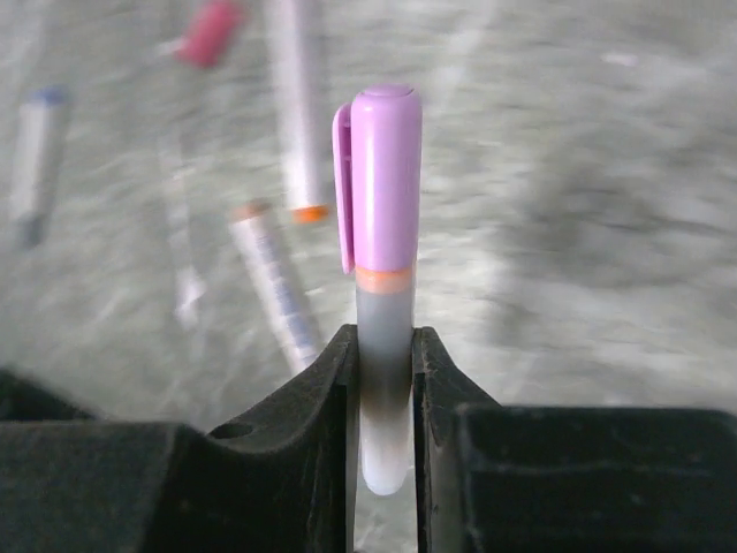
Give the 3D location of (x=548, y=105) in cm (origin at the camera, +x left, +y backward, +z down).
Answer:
(-6.0, -16.0, -5.7)

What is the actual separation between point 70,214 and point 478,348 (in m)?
0.283

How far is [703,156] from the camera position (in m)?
0.140

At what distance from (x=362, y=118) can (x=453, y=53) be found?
0.090m

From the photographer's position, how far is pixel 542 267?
0.580 feet

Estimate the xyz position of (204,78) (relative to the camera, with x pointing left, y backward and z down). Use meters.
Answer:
(0.077, -0.241, -0.093)

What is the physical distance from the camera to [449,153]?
184 mm

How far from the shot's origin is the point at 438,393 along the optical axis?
9.0cm

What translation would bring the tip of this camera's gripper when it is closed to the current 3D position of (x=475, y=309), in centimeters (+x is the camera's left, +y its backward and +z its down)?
(-3.5, -4.7, -0.5)

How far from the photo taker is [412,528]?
25.0 cm

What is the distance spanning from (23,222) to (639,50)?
1.322 ft

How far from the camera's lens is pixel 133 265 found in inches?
12.46

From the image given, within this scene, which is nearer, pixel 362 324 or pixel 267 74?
pixel 362 324

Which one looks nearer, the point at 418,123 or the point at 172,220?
the point at 418,123

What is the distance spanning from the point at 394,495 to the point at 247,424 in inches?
7.65

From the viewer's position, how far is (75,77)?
29.5 centimetres

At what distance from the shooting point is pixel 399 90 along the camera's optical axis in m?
0.103

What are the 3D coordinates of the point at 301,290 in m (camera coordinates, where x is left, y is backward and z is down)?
(0.032, -0.245, 0.007)

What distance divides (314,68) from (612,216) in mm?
130

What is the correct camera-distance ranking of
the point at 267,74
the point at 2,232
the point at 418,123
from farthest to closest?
1. the point at 2,232
2. the point at 267,74
3. the point at 418,123

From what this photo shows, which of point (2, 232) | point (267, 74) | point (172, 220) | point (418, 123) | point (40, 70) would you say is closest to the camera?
point (418, 123)

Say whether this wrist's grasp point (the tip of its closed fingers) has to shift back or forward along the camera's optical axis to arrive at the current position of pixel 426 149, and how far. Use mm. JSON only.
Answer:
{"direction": "forward", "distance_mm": 40}

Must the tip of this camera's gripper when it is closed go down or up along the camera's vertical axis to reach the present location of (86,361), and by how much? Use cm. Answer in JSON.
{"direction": "down", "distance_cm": 4.4}

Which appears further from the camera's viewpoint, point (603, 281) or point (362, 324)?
point (603, 281)

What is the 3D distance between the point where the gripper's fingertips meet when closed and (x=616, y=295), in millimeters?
80

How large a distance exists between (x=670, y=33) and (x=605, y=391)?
11.9cm

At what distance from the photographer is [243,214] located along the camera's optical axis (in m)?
0.249
